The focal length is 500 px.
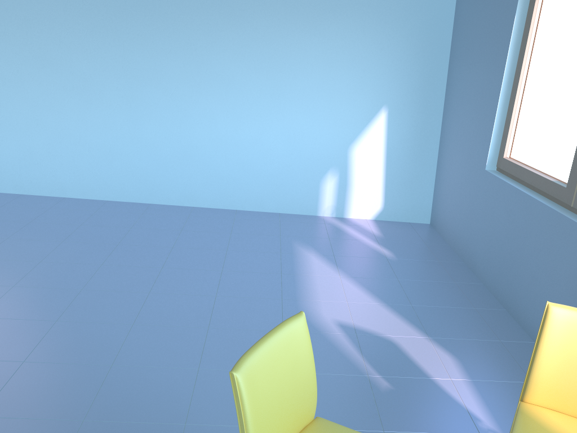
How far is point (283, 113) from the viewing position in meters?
4.27

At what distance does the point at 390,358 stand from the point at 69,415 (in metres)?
1.45

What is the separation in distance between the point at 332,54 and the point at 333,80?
0.21 metres

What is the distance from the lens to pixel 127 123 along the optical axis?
4290 mm

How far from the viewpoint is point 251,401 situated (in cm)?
116

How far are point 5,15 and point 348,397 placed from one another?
13.1 ft

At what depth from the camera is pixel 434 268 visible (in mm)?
3537

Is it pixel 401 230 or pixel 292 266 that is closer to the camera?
pixel 292 266

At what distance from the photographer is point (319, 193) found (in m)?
4.44

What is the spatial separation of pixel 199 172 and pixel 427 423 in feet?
9.84

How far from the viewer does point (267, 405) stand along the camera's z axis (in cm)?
124

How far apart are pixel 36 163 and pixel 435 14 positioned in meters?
3.67

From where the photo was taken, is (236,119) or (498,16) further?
(236,119)

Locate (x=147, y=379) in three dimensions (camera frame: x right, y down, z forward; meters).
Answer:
(-0.61, 0.71, 2.17)

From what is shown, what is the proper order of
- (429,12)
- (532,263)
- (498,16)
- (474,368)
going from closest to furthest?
(474,368), (532,263), (498,16), (429,12)

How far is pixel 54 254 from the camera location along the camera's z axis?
3.34 meters

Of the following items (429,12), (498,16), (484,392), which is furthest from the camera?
(429,12)

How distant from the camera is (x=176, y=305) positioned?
279 centimetres

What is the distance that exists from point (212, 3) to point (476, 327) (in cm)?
317

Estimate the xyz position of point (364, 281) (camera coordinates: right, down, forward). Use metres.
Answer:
(0.50, 0.42, 3.27)

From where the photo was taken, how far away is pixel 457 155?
392 centimetres

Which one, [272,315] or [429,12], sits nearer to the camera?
[272,315]

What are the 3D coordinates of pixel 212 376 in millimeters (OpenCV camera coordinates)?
(-339, 712, 2219)
